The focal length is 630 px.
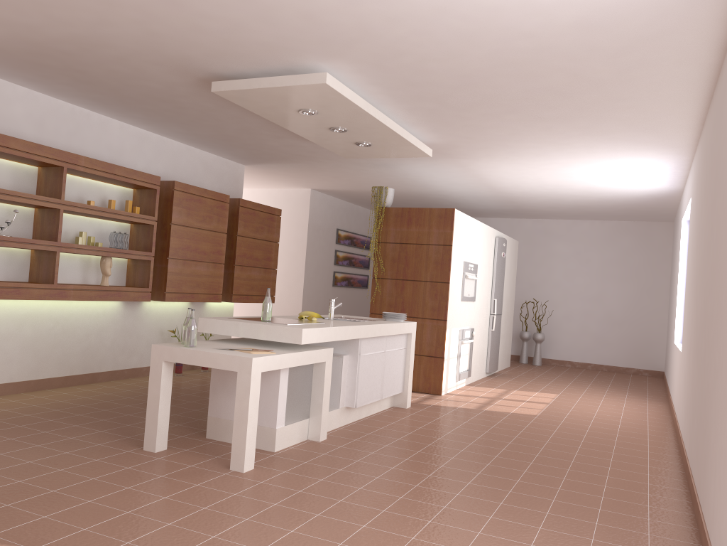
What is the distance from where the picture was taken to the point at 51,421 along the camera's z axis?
4373 millimetres

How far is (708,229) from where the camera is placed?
3.83 metres

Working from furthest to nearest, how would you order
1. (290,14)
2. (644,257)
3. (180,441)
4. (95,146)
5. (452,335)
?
(644,257), (452,335), (95,146), (180,441), (290,14)

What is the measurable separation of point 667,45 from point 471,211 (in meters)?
7.28

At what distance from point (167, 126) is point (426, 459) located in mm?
4026

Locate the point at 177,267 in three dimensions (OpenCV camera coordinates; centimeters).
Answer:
(-187, -5, 633)

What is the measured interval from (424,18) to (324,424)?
8.86 feet

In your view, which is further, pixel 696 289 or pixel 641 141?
pixel 641 141

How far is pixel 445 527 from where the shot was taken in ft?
9.63

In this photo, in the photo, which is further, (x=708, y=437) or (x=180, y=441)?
(x=180, y=441)

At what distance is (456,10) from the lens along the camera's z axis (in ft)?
10.3

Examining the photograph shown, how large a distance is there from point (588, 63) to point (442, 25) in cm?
99

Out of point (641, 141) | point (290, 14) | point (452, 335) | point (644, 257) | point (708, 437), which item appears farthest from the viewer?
point (644, 257)

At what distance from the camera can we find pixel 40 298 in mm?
4930

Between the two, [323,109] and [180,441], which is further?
[323,109]

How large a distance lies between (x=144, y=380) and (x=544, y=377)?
5494 mm

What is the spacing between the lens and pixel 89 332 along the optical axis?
5.84 m

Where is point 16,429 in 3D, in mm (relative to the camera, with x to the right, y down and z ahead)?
(-2260, 1016, 4103)

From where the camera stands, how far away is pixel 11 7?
3514mm

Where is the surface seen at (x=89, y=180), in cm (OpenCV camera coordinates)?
(-246, -83, 566)

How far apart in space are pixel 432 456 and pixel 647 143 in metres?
3.29

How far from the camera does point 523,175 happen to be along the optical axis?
23.6 feet

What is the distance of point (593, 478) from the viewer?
3.94 meters
